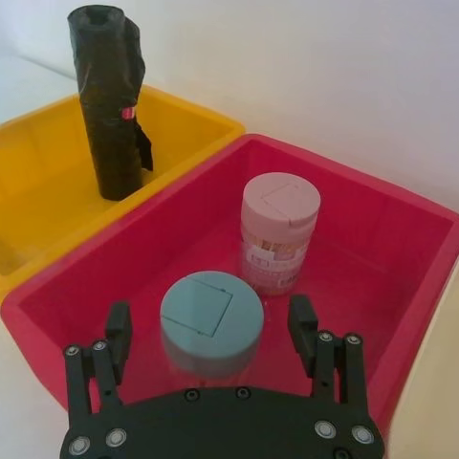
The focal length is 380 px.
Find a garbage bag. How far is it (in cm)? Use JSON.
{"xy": [109, 61], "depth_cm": 26.8}
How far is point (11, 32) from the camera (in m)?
0.633
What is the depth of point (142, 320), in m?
0.268
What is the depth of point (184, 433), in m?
0.103
